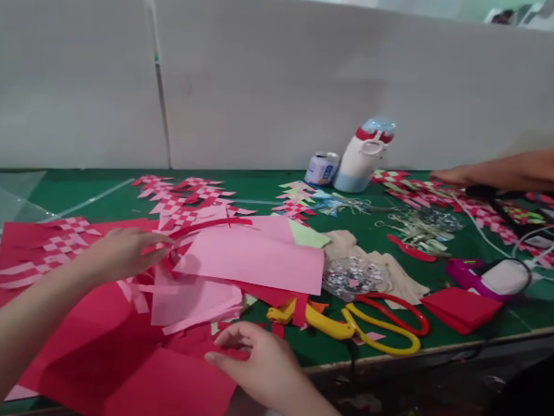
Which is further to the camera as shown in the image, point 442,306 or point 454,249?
point 454,249

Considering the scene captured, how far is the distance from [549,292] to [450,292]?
19.8 cm

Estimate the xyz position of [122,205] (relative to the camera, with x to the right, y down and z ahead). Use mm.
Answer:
(-292, -7, 540)

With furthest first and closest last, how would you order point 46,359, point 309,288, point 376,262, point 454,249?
point 454,249 → point 376,262 → point 309,288 → point 46,359

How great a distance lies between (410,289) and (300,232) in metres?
0.210

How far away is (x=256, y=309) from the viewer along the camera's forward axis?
379mm

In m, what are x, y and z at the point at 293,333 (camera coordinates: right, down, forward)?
(0.021, 0.207, 0.351)

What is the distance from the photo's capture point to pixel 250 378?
247mm

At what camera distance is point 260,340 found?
0.890 ft

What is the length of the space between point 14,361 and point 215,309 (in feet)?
0.668

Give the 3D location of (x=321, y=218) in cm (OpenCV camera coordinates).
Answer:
(8.6, 2.9, 59.7)

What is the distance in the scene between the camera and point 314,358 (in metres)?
0.330

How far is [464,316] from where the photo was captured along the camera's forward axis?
15.19 inches

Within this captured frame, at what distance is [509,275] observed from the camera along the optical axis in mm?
439

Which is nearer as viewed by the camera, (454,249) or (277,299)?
(277,299)

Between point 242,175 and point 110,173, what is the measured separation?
30.3 centimetres

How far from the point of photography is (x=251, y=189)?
653 mm

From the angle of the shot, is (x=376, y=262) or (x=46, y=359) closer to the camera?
(x=46, y=359)

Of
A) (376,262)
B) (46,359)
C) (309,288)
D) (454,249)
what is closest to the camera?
(46,359)

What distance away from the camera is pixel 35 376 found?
0.833 feet

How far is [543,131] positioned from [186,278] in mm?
1003

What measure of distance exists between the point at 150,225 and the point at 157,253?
15.5 cm

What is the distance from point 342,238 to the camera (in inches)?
21.41
